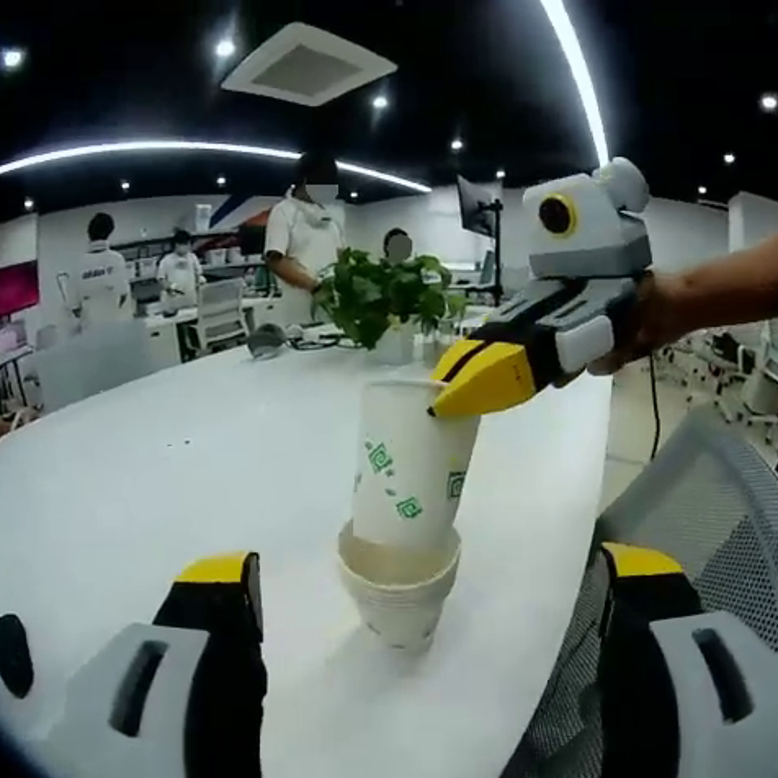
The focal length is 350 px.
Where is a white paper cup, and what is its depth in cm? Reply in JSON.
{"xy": [414, 453], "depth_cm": 16.4}
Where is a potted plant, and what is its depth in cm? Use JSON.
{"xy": [378, 301], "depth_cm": 78.5}
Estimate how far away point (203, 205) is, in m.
4.102
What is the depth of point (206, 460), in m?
0.452
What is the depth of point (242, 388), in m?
0.747
